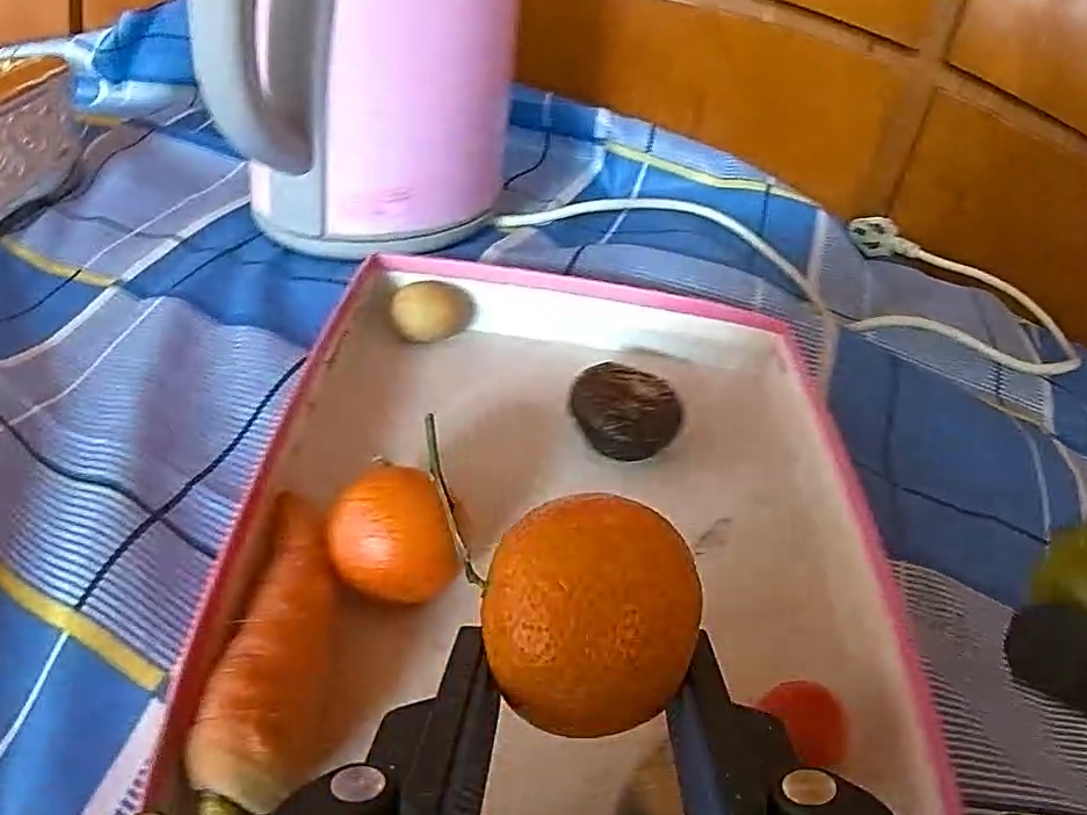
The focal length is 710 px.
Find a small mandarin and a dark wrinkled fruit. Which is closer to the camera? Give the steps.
Small mandarin: pixel (391, 535), depth: about 17.7 cm
Dark wrinkled fruit: pixel (627, 410), depth: about 25.0 cm
Depths: 17.7 < 25.0
Closer: small mandarin
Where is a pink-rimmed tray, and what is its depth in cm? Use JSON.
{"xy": [855, 518], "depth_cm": 22.5}
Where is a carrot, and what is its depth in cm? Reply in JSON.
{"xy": [273, 675], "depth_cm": 14.5}
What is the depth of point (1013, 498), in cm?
31.0
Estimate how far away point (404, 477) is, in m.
0.186
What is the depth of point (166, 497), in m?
0.204
